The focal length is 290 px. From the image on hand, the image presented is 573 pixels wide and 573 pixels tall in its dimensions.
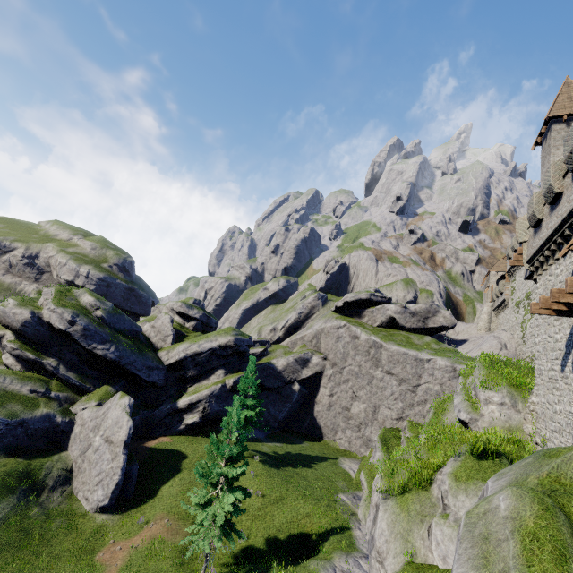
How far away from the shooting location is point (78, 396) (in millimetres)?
31031

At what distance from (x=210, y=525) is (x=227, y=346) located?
2102 cm

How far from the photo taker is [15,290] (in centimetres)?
4997

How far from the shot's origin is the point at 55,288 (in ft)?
110

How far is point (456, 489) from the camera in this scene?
13312 mm

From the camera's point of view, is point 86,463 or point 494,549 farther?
point 86,463

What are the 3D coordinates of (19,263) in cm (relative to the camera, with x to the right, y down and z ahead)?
(-4819, -412, 5166)

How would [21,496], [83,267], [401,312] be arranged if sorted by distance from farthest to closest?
[83,267] → [401,312] → [21,496]

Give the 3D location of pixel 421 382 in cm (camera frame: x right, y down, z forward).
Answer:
(1626, 1161, 3456)

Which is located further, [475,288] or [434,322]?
[475,288]

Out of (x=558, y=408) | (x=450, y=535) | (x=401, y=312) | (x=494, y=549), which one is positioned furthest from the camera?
(x=401, y=312)

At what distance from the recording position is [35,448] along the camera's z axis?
86.8 ft

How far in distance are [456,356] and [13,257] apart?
73159 mm

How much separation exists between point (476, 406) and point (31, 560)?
32.0 metres

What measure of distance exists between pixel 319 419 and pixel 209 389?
18.6 metres

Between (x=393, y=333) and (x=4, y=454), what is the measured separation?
4520cm

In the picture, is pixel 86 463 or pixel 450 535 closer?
pixel 450 535

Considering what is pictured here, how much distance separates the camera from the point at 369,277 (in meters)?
71.0

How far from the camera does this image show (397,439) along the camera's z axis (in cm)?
3141

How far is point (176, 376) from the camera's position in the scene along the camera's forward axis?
36719 millimetres

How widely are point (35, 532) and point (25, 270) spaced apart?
4726 cm

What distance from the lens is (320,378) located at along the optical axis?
4569 centimetres

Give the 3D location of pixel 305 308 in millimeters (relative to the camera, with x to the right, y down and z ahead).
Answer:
(4040, 4603, 60125)
